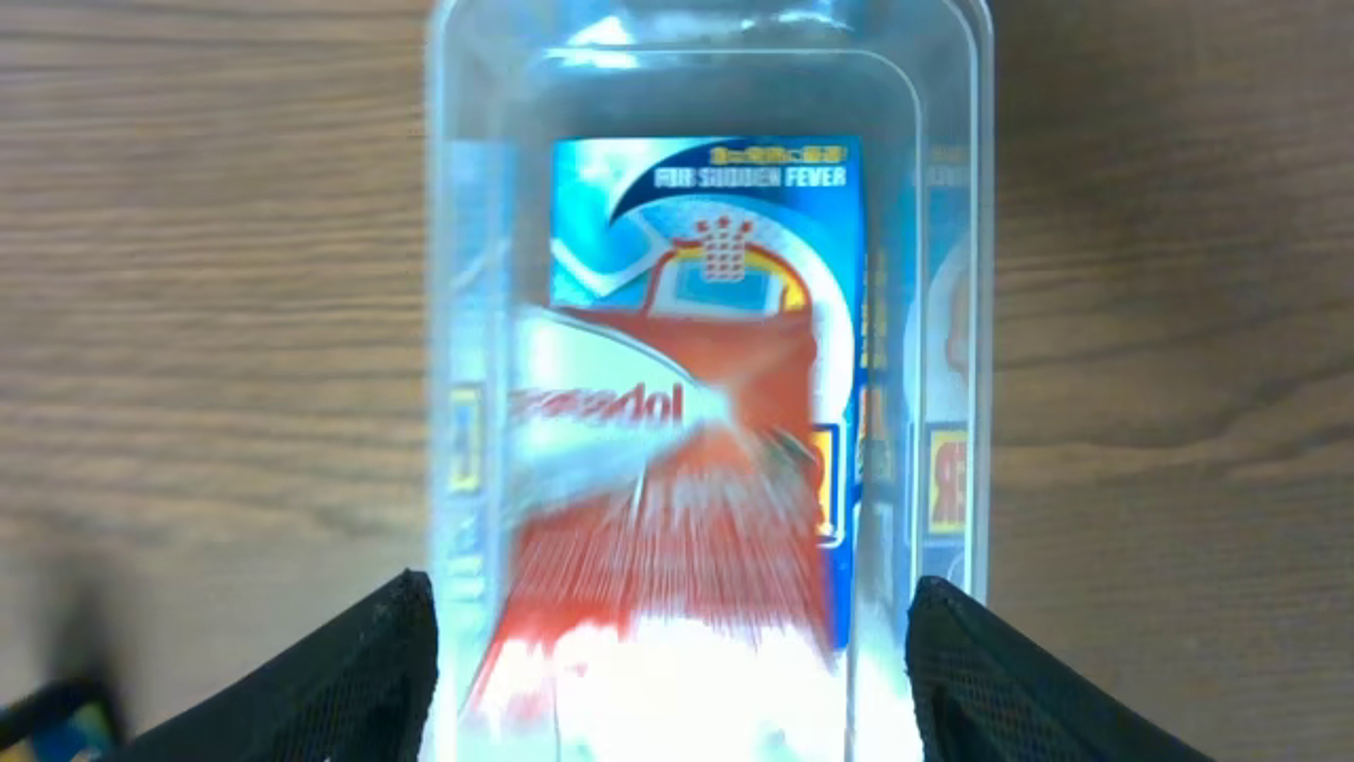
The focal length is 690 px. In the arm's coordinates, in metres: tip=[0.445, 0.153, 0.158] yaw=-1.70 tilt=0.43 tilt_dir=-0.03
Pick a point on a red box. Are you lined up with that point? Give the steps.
Red box: at (659, 532)
Where the gripper would land: (689, 486)
Offset right in the picture ~ -0.010 m
Offset up in the picture ~ -0.014 m
Picture right, in the arm's axes = (cos(yaw), sin(yaw)) = (cos(-1.70), sin(-1.70)) = (-0.129, -0.992)
Picture up, in the arm's axes = (-sin(yaw), cos(yaw)) = (0.992, -0.129)
Move = offset right * picture right + offset up * picture up = -0.010 * (-0.129, -0.992) + (-0.014) * (0.992, -0.129) = (-0.013, 0.012) m
Target = tip + move = (0.445, 0.153) + (-0.013, 0.012) = (0.432, 0.165) m
Length of the move = sqrt((-0.013)**2 + 0.012**2) = 0.018 m
Lined up (within 0.02 m)? 0.018 < 0.02, so yes
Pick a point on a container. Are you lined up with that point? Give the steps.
Container: at (942, 255)
Where the gripper would land: (689, 486)
Offset right in the picture ~ 0.093 m
Offset up in the picture ~ 0.082 m
Picture right, in the arm's axes = (cos(yaw), sin(yaw)) = (cos(-1.70), sin(-1.70)) = (-0.129, -0.992)
Picture up, in the arm's axes = (-sin(yaw), cos(yaw)) = (0.992, -0.129)
Move = offset right * picture right + offset up * picture up = 0.093 * (-0.129, -0.992) + 0.082 * (0.992, -0.129) = (0.069, -0.103) m
Target = tip + move = (0.445, 0.153) + (0.069, -0.103) = (0.514, 0.050) m
Length of the move = sqrt(0.069**2 + (-0.103)**2) = 0.124 m
Lined up (within 0.02 m)? 0.124 >= 0.02, so no
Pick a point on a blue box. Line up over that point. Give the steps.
Blue box: at (709, 202)
Where the gripper would land: (689, 486)
Offset right in the picture ~ 0.006 m
Offset up in the picture ~ 0.092 m
Picture right, in the arm's axes = (cos(yaw), sin(yaw)) = (cos(-1.70), sin(-1.70)) = (-0.129, -0.992)
Picture up, in the arm's axes = (-sin(yaw), cos(yaw)) = (0.992, -0.129)
Move = offset right * picture right + offset up * picture up = 0.006 * (-0.129, -0.992) + 0.092 * (0.992, -0.129) = (0.090, -0.018) m
Target = tip + move = (0.445, 0.153) + (0.090, -0.018) = (0.535, 0.135) m
Length of the move = sqrt(0.090**2 + (-0.018)**2) = 0.092 m
Lined up to begin with (within 0.02 m)? 0.092 >= 0.02, so no
